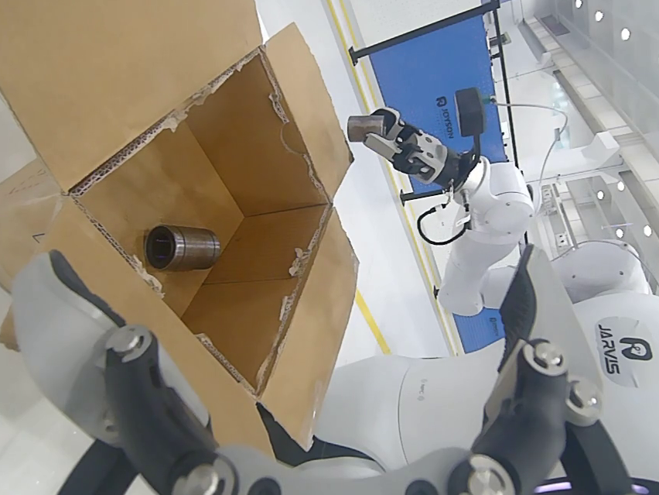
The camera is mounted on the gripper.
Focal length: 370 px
Tip to tip, the cylinder at pixel (169, 247) measures about 83 mm.
Between the cylinder at pixel (169, 247) and the cardboard box, the one that lies farther from the camera is the cylinder.
Width-wise, the cylinder at pixel (169, 247) comes in at 48 mm.
